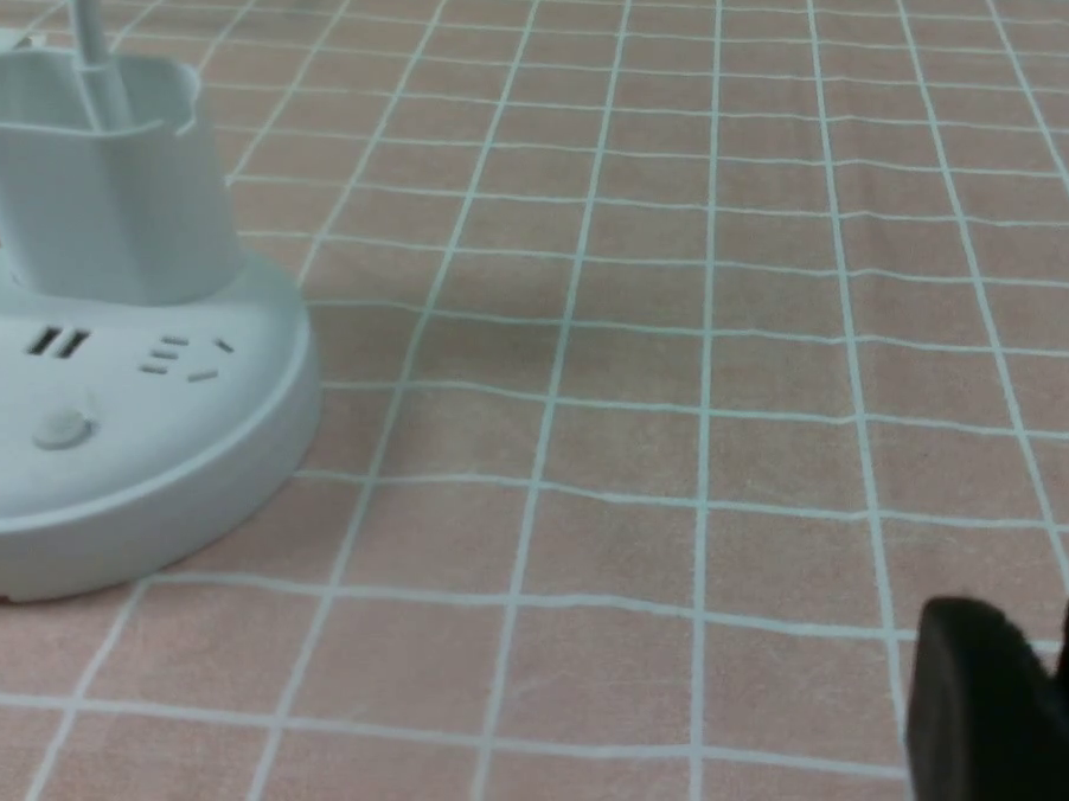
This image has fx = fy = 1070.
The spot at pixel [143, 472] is 28mm above the table.
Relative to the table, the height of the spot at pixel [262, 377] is 30mm.
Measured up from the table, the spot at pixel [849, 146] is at 0mm.
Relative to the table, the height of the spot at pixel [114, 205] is 66mm.
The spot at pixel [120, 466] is 29mm above the table.
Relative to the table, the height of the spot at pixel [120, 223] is 60mm.
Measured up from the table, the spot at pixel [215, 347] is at 32mm.
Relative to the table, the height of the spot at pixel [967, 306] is 0mm.
